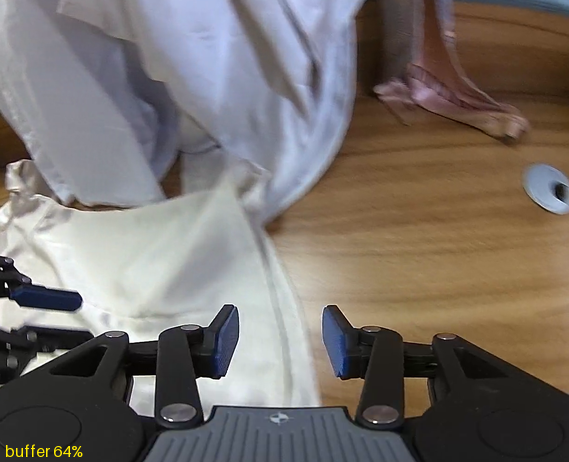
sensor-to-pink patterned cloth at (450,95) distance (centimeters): 34.6
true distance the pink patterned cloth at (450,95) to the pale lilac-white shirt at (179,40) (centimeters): 29.9
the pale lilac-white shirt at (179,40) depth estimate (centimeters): 25.4
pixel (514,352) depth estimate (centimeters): 23.3
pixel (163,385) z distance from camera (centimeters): 6.3
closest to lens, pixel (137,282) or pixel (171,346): pixel (171,346)
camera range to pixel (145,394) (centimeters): 27.0
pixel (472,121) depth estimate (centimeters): 33.9
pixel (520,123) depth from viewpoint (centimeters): 32.2
